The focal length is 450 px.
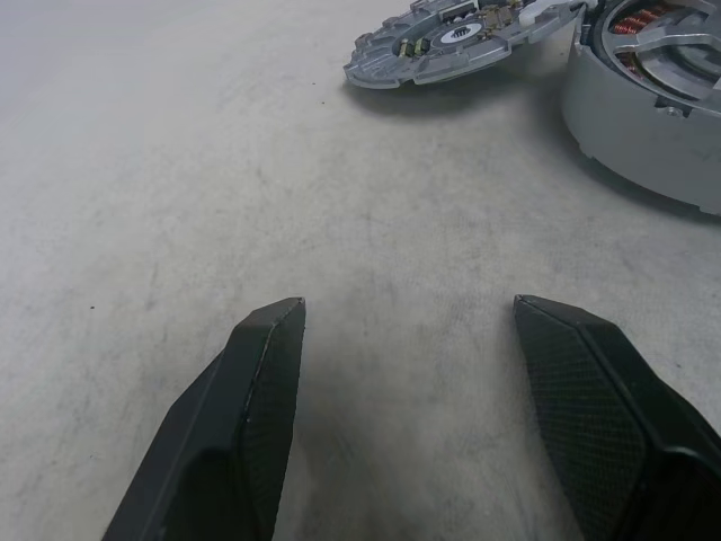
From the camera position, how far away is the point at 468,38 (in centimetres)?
15.5

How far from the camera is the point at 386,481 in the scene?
3.47 inches

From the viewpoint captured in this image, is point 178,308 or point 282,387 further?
point 178,308

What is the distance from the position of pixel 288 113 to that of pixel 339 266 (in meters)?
0.080

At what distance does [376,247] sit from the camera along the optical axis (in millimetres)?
128

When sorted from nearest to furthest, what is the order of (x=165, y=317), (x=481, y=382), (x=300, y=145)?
(x=481, y=382) → (x=165, y=317) → (x=300, y=145)

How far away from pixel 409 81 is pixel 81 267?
13.2 centimetres

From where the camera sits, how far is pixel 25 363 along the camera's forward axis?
0.120m

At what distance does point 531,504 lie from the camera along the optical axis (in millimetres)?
81

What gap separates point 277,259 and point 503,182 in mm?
72

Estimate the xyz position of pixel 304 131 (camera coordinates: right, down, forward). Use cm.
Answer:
(-2.1, -5.3, 16.4)

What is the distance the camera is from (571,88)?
126mm

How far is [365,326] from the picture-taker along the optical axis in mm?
112

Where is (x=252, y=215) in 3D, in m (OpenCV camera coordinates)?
(-0.034, -0.018, 0.142)

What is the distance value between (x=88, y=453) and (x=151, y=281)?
0.159 feet

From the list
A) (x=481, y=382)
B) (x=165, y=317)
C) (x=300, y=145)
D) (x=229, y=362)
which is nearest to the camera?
(x=229, y=362)

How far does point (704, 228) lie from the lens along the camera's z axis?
0.376ft

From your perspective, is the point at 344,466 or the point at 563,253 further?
the point at 563,253

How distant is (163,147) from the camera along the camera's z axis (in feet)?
0.560

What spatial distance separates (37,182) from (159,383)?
11.2 centimetres

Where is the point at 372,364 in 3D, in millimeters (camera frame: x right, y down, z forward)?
(3, 21, 105)

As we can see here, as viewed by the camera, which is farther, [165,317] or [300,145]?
[300,145]

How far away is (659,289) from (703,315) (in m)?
0.010
